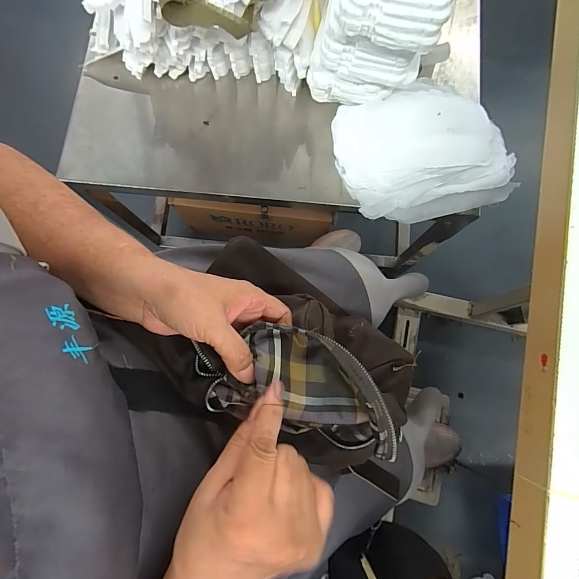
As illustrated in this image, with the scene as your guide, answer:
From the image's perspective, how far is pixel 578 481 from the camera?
0.219 metres

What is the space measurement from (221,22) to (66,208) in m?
0.348

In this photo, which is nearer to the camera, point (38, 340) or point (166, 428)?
point (38, 340)

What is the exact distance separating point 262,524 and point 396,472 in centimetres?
28.1

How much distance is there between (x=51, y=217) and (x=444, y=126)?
1.796ft

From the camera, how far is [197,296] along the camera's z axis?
0.809 ft

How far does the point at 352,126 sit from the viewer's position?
55.3 cm

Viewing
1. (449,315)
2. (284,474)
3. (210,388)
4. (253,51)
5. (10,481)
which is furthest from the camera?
(449,315)

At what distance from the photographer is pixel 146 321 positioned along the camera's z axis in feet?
0.867

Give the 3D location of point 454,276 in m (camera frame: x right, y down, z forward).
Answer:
(0.536, -0.043, 1.086)

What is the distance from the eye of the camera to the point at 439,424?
2.637ft

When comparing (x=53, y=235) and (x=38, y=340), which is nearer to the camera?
(x=38, y=340)

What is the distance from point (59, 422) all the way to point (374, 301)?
346 millimetres

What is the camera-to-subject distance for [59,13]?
1262mm

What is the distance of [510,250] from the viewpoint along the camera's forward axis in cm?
98.1

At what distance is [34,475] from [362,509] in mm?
364

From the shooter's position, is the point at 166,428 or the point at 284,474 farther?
the point at 166,428

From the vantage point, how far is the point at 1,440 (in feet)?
0.491

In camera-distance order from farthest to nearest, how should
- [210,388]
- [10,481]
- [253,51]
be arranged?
[253,51] > [210,388] > [10,481]

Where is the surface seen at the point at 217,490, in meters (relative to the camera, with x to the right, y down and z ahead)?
(-0.046, 0.127, 0.212)

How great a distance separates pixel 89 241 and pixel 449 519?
1075 millimetres

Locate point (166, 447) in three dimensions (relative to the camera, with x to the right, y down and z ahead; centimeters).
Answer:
(-9.5, 12.2, 25.8)

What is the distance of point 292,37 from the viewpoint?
48.5 centimetres
